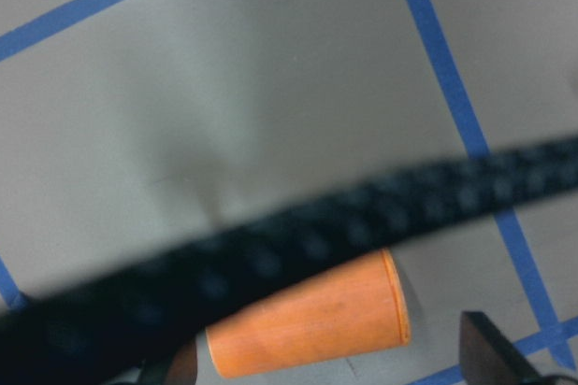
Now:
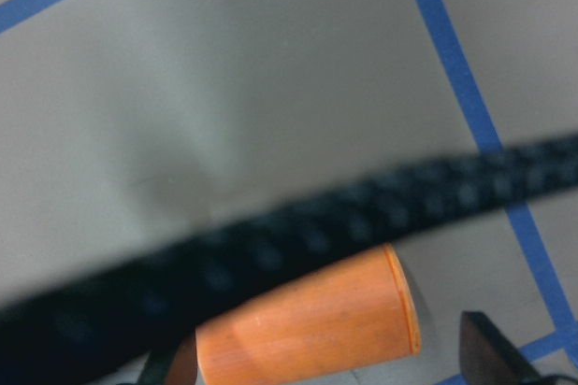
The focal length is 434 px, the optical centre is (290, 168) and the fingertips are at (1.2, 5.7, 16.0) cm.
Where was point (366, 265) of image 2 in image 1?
[363, 264]
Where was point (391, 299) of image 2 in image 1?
[384, 292]
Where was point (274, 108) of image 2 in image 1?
[283, 116]
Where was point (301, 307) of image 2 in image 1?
[302, 297]
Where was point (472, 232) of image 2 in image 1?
[464, 236]
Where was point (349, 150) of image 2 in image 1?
[349, 156]
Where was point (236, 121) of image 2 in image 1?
[248, 126]
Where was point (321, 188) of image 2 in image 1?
[320, 191]
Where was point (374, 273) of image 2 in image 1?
[370, 269]
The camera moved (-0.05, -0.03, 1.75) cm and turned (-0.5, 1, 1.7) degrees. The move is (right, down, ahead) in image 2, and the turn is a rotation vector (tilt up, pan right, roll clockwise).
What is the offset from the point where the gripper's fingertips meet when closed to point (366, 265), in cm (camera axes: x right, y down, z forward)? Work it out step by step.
Same point in image 1: (363, 264)
Lens distortion: small
With the camera's turn undone = (363, 264) rotated by (0.5, -1, -1.7) degrees = (358, 258)
Parallax in x = 358 - 366 = -8 px, too small to triangulate
Depth ≈ 16.3 cm
Right of the camera = (x - centre x) × depth / focal length = (366 - 290) × 16.3 / 434 = 2.9 cm
Down from the camera = (y - centre y) × depth / focal length = (265 - 168) × 16.3 / 434 = 3.6 cm
Offset = (right, down, depth) - fingertips = (2.9, 3.6, 16.3) - (1.2, 5.7, 16.0) = (1.7, -2.1, 0.3) cm
Between the fingers? no
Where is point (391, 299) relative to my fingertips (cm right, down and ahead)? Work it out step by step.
Same point in image 1: (384, 292)
Lens distortion: small
With the camera's turn undone = (384, 292) rotated by (0.5, -1, -1.7) degrees = (379, 285)
Parallax in y = 285 - 299 = -14 px
Pixels from centre = 285 - 168 = 117 px
Depth = (focal length × move down - pixels from centre × move ahead) / parallax = (434 × (-0.03) - 117 × 1.75) / (-14) = (-13.02 - 204.75) / (-14) = -217.77 / (-14) = 15.6 cm
Right of the camera = (x - centre x) × depth / focal length = (391 - 290) × 15.6 / 434 = 3.6 cm
Down from the camera = (y - centre y) × depth / focal length = (299 - 168) × 15.6 / 434 = 4.7 cm
Offset = (right, down, depth) - fingertips = (3.6, 4.7, 15.6) - (1.2, 5.7, 16.0) = (2.4, -1.0, -0.4) cm
Between the fingers? maybe
